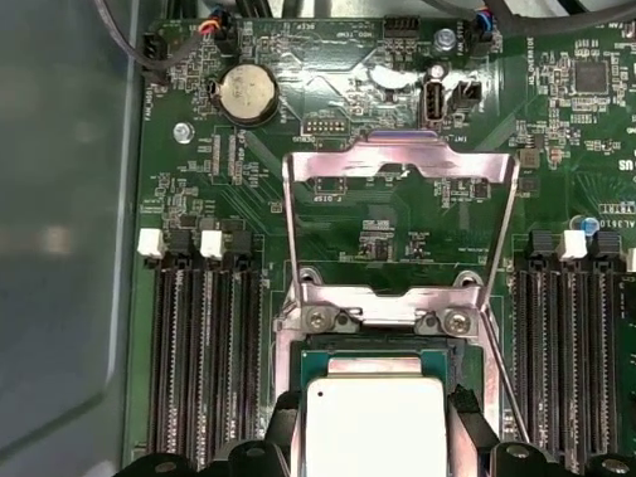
How wide does the chip near (591,72) measure? Round it.
Answer: The chip near (591,72): about 1 cm.
Depth reading at the green board near (566,103)? Round it.
Answer: Close to 18 cm.
